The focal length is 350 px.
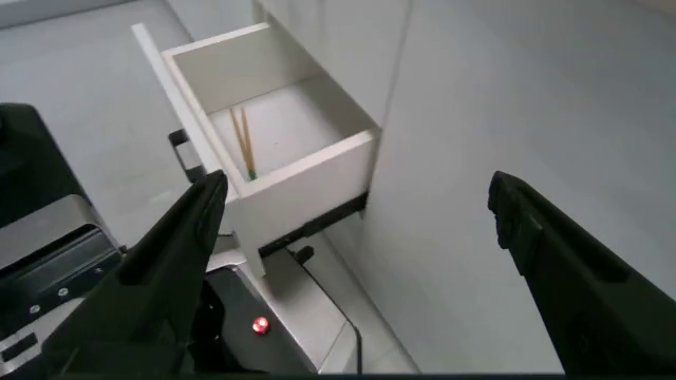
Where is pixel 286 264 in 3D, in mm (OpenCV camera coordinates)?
(-88, 135, 622)

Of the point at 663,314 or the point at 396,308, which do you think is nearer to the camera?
the point at 663,314

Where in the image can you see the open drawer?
(306, 157)

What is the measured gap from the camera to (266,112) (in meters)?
0.630

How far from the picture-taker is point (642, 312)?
0.066m

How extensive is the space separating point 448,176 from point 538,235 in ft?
0.817

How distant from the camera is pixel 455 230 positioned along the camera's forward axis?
36.6cm

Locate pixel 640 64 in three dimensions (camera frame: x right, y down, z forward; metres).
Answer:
(0.146, -0.060, 0.162)

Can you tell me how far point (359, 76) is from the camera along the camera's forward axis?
38.1cm

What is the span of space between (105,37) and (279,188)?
1384 millimetres

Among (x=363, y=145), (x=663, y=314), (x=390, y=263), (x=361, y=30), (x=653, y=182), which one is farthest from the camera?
(x=390, y=263)

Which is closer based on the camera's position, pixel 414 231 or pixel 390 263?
pixel 414 231

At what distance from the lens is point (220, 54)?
58.3 centimetres

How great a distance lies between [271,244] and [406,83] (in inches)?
12.01

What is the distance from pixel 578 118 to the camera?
201mm

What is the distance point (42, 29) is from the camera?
1.382 meters

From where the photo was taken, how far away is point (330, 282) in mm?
787

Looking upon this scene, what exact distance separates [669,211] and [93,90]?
1499 mm
